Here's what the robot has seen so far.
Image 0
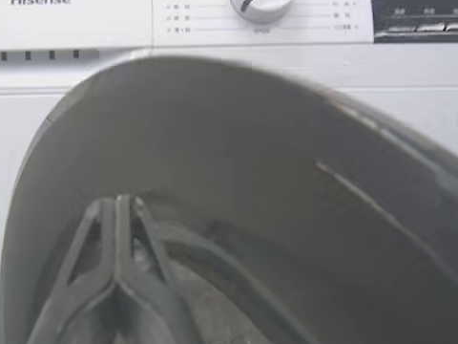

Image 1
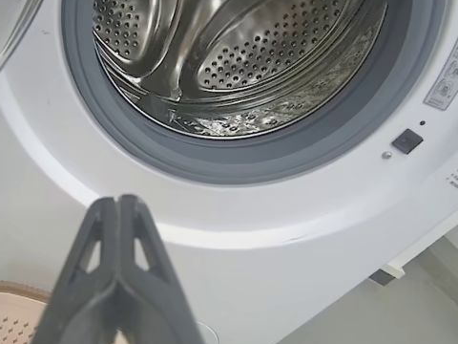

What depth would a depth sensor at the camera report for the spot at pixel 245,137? 55.5 cm
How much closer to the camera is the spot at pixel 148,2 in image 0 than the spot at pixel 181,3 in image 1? 37.0 cm
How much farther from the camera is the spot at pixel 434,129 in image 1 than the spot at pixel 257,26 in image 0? 7.7 cm
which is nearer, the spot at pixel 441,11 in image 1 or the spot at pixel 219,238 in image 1 the spot at pixel 441,11 in image 1
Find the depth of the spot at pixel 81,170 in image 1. 51.5 cm
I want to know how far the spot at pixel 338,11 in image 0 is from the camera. 46.4 cm
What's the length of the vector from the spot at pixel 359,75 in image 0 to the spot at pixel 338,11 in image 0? 6.3 cm
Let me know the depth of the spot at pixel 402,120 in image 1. 52.1 cm
